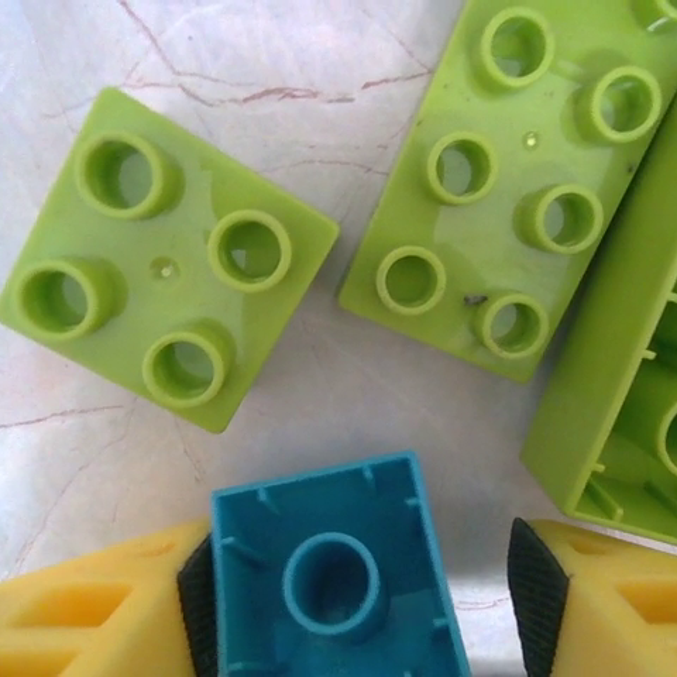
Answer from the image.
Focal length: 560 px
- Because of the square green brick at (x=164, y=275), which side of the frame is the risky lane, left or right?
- Left
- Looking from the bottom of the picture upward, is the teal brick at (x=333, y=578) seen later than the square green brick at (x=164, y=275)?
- No
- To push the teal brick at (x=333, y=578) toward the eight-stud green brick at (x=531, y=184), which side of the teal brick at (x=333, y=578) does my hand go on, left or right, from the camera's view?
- Left
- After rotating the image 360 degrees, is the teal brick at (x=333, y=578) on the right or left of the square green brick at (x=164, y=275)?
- Right
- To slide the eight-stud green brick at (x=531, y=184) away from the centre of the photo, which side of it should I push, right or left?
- Left
